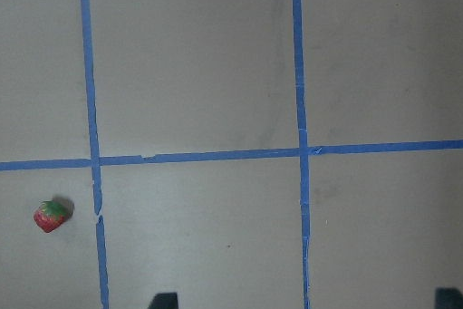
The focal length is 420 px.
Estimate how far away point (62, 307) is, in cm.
50.1
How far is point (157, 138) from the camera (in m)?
0.489
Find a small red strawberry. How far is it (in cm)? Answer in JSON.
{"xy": [52, 213], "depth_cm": 46.9}
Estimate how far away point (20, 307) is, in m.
0.501
